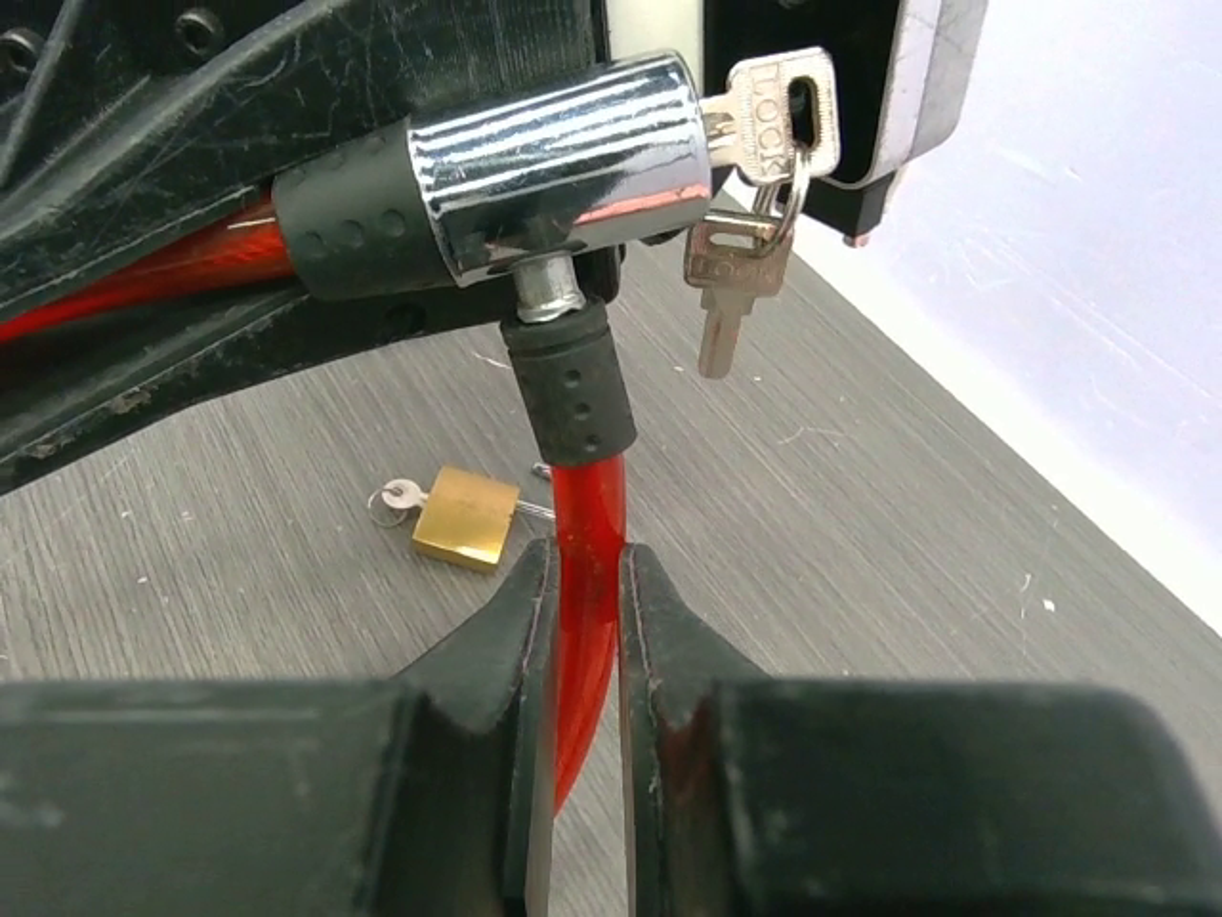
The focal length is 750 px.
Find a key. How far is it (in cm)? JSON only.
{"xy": [749, 123], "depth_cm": 10.9}
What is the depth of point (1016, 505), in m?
0.49
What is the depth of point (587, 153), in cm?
10.2
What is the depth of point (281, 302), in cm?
11.6
